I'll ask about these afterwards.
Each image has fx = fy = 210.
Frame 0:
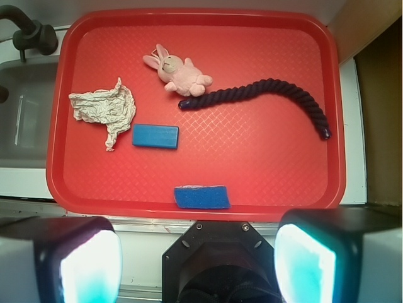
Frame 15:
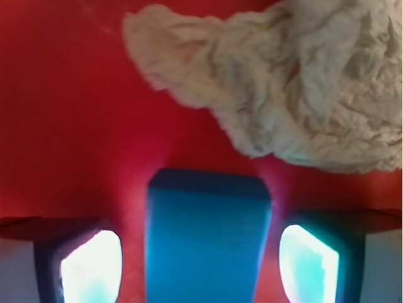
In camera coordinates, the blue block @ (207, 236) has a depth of 5.8 cm.
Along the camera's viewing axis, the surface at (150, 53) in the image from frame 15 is 6.0 cm out.
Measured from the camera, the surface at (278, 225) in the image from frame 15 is 7.1 cm away.
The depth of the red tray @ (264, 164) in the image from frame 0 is 29.3 cm.
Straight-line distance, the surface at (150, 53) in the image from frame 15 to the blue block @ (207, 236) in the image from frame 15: 5.5 cm.
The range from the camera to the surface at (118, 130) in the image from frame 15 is 6.8 cm.
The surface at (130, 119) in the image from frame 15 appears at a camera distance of 6.7 cm.
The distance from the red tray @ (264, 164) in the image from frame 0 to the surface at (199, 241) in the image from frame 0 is 13.8 cm.
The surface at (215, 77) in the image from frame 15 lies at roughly 5.9 cm from the camera.
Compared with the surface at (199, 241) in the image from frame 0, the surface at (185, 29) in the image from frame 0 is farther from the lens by 5.3 cm.
